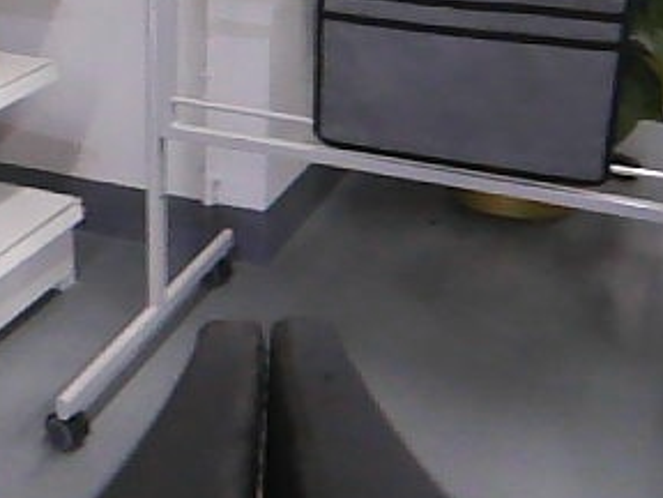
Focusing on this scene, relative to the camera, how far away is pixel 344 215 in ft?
7.72

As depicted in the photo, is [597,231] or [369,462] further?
[597,231]

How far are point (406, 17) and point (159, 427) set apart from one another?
140.2cm

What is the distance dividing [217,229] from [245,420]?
2.05 m

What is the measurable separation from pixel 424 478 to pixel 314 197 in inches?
89.09

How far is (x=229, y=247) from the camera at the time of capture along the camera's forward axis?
2061 millimetres

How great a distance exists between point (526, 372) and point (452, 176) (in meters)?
0.46

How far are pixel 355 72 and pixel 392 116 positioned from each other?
0.253ft

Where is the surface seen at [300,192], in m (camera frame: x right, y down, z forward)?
(-0.063, -0.111, 2.263)

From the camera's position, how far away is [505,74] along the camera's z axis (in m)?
1.45

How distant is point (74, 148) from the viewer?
7.154ft

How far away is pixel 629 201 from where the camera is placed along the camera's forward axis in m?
1.47

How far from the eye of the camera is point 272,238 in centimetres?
215.0

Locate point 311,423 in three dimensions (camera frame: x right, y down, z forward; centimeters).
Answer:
(-0.2, 1.4, 9.6)

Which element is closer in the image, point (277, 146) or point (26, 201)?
point (277, 146)

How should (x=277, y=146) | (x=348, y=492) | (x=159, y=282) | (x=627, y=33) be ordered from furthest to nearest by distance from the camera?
(x=159, y=282) → (x=277, y=146) → (x=627, y=33) → (x=348, y=492)

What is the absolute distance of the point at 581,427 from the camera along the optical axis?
1.74 metres

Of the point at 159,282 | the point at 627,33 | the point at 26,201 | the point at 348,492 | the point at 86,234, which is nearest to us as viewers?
the point at 348,492

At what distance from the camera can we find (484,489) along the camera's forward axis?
1.60 metres

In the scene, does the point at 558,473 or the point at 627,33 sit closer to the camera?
the point at 627,33

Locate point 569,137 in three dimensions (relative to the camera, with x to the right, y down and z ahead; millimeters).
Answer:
(300, -142, 1456)

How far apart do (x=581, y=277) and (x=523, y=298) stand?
146 mm

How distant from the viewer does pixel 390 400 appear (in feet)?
5.83
